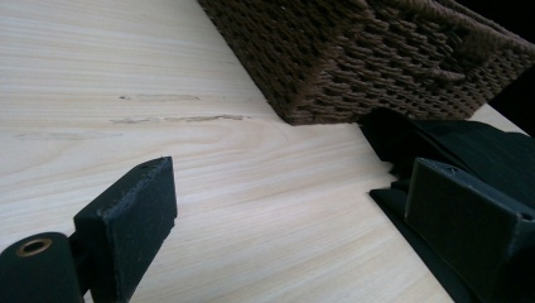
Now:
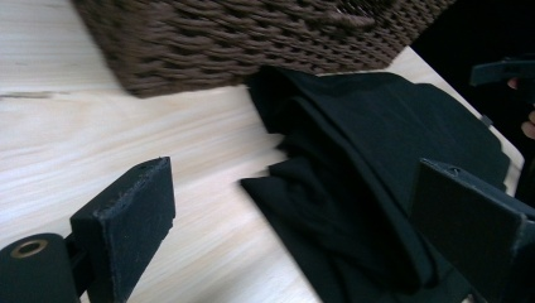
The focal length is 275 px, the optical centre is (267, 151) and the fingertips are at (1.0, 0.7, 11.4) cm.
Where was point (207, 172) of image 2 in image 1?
[345, 182]
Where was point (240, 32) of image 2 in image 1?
[368, 81]
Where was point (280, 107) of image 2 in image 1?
[400, 137]
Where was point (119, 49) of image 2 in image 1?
[286, 90]
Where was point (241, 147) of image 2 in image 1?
[365, 167]
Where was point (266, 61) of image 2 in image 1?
[378, 104]
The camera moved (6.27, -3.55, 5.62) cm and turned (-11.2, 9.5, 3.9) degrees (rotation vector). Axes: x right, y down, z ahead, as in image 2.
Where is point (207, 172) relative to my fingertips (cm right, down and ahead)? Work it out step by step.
Match in image 1: (345, 182)
Lens distortion: small
Without the rotation = (345, 182) rotated by (11.2, -9.5, -3.9) degrees = (297, 124)
Disparity in x = 297 - 207 = 90 px
Pixels from centre = 297 - 267 = 30 px
Depth = (focal length · move right - pixels from centre · move ahead) / disparity = (275 · 6.27 - 30 · 5.62) / 90 = (1724.25 - 168.6) / 90 = 1555.65 / 90 = 17.3 cm
Right of the camera = (x - centre x) · depth / focal length = (207 - 267) · 17.3 / 275 = -3.8 cm
Down from the camera = (y - centre y) · depth / focal length = (172 - 151) · 17.3 / 275 = 1.3 cm
Offset = (right, down, depth) - fingertips = (-3.8, 1.3, 17.3) - (1.0, 0.7, 11.4) = (-4.8, 0.6, 5.9) cm
Would closing now pinch that exact spot? no
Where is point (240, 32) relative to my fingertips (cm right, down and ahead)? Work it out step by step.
Match in image 1: (368, 81)
Lens distortion: small
Without the rotation = (368, 81) rotated by (11.2, -9.5, -3.9) degrees = (317, 19)
Disparity in x = 317 - 240 = 77 px
Pixels from centre = 317 - 267 = 50 px
Depth = (focal length · move right - pixels from centre · move ahead) / disparity = (275 · 6.27 - 50 · 5.62) / 77 = (1724.25 - 281) / 77 = 1443.25 / 77 = 18.7 cm
Right of the camera = (x - centre x) · depth / focal length = (240 - 267) · 18.7 / 275 = -1.8 cm
Down from the camera = (y - centre y) · depth / focal length = (32 - 151) · 18.7 / 275 = -8.1 cm
Offset = (right, down, depth) - fingertips = (-1.8, -8.1, 18.7) - (1.0, 0.7, 11.4) = (-2.8, -8.8, 7.3) cm
Would closing now pinch that exact spot? no
